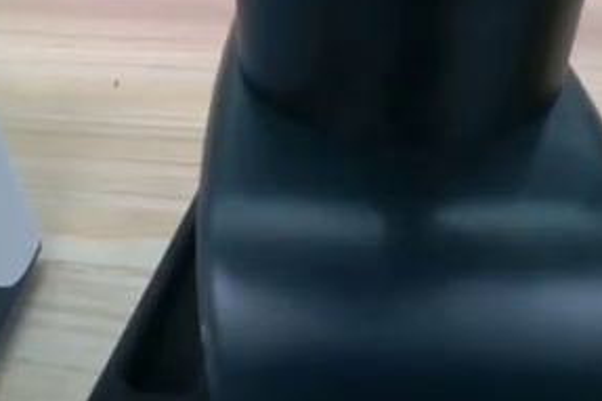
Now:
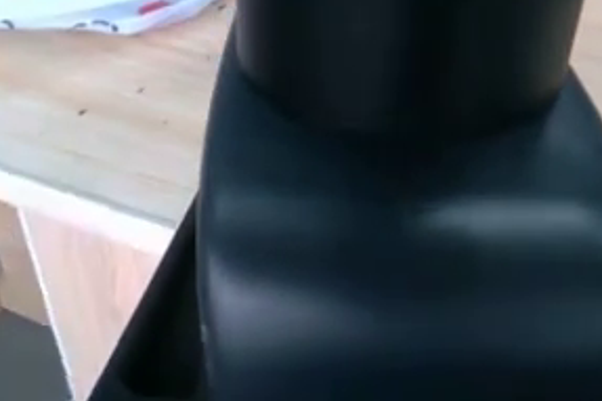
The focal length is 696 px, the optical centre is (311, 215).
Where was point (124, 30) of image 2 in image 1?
out of view
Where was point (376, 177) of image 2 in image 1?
on the gripper
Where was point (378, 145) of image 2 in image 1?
on the gripper
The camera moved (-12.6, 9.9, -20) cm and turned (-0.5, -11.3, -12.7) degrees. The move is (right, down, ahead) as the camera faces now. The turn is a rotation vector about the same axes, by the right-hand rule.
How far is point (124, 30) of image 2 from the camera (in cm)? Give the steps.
Same point in image 1: out of view, so can't triangulate
Estimated depth ~ 39.2 cm
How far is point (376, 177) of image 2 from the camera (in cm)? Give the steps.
Same point in image 1: it moves with the camera, so can't triangulate
Estimated depth ~ 6.0 cm
